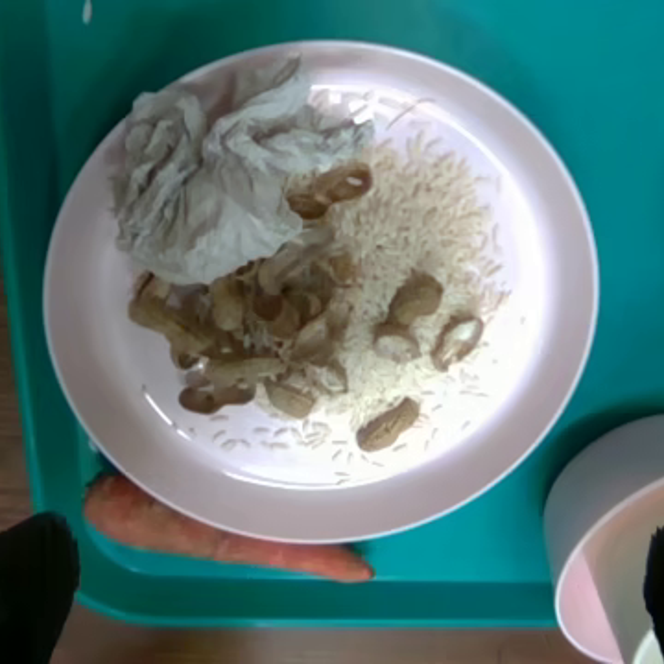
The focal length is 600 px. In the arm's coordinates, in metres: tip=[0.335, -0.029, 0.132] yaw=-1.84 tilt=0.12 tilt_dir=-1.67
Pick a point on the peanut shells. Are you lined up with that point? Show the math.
Peanut shells: at (272, 321)
Where the gripper would land: (324, 307)
Offset right in the picture ≈ -0.016 m
Offset up in the picture ≈ -0.005 m
Picture right, in the arm's axes = (cos(yaw), sin(yaw)) = (cos(-1.84), sin(-1.84)) = (-0.266, -0.964)
Picture up, in the arm's axes = (-sin(yaw), cos(yaw)) = (0.964, -0.266)
Move = offset right * picture right + offset up * picture up = -0.016 * (-0.266, -0.964) + (-0.005) * (0.964, -0.266) = (-0.001, 0.017) m
New position = tip + move = (0.335, -0.029) + (-0.001, 0.017) = (0.334, -0.012) m
Distance to move = sqrt((-0.001)^2 + 0.017^2) = 0.017 m
Lined up (within 0.02 m)? 0.017 < 0.02, so yes
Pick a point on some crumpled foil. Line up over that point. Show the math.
Crumpled foil: at (216, 155)
Where the gripper would land: (324, 307)
Offset right in the picture ≈ -0.028 m
Offset up in the picture ≈ 0.046 m
Picture right, in the arm's axes = (cos(yaw), sin(yaw)) = (cos(-1.84), sin(-1.84)) = (-0.266, -0.964)
Picture up, in the arm's axes = (-sin(yaw), cos(yaw)) = (0.964, -0.266)
Move = offset right * picture right + offset up * picture up = -0.028 * (-0.266, -0.964) + 0.046 * (0.964, -0.266) = (0.052, 0.015) m
New position = tip + move = (0.335, -0.029) + (0.052, 0.015) = (0.387, -0.014) m
Distance to move = sqrt(0.052^2 + 0.015^2) = 0.054 m
Lined up already (within 0.02 m)? 0.054 >= 0.02, so no
